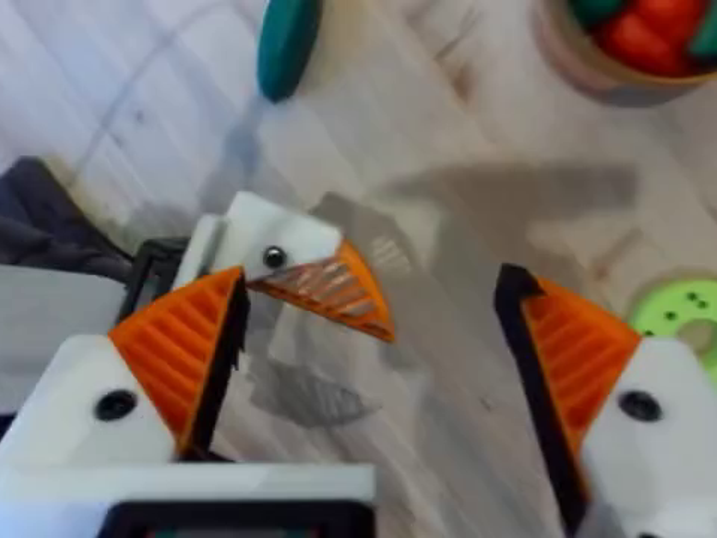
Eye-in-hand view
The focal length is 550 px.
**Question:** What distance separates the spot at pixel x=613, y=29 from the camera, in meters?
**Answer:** 0.321

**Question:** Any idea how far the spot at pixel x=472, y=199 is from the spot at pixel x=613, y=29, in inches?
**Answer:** 5.5

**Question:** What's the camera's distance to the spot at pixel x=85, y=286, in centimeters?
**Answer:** 22.9

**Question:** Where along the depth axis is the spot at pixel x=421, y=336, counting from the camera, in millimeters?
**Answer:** 422

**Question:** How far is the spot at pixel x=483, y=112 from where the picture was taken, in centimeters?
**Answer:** 38.8

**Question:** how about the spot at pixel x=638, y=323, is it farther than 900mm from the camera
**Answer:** no

